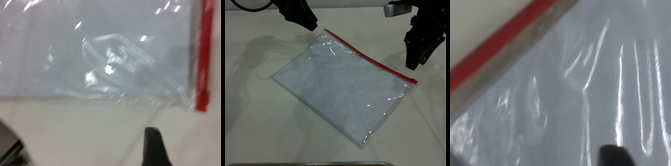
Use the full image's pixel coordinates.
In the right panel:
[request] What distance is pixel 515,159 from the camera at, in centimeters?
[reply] 22 centimeters
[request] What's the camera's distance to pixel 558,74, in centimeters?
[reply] 24 centimeters
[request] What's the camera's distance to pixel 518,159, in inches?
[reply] 9 inches
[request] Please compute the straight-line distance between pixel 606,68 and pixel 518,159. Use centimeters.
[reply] 8 centimeters
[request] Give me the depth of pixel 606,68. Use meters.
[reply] 0.26 meters
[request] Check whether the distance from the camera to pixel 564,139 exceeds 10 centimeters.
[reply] yep
